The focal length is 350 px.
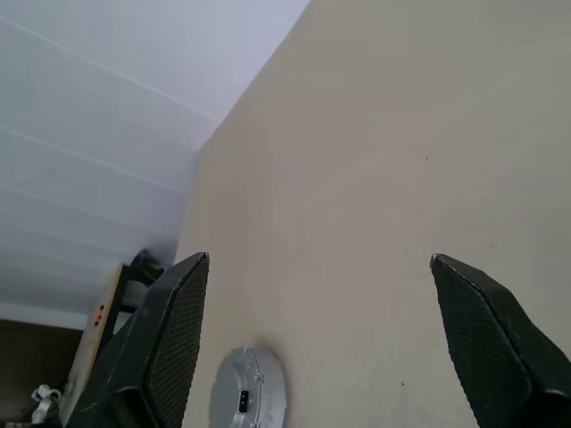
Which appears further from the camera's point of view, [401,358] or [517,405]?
[401,358]

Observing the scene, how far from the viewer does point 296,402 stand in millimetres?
268

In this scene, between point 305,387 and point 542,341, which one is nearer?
point 542,341

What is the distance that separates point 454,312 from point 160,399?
72mm

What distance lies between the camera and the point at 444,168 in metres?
0.22

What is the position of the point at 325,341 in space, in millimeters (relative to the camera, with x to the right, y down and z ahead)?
(33, 97, 265)

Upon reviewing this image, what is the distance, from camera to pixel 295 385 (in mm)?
275

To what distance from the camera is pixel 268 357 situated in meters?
0.31

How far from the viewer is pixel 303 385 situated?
269 millimetres

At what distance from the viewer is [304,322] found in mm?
293

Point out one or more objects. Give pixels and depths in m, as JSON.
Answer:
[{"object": "lid", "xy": [248, 400], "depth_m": 0.283}]

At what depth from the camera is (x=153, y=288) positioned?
83 millimetres

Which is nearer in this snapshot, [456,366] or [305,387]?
[456,366]

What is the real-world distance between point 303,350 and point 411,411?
0.343 feet

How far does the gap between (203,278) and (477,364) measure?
0.234 ft

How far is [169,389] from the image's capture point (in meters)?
0.07

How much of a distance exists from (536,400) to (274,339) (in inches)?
10.93

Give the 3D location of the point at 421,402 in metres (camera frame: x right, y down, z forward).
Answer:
(0.076, 0.102, 0.188)
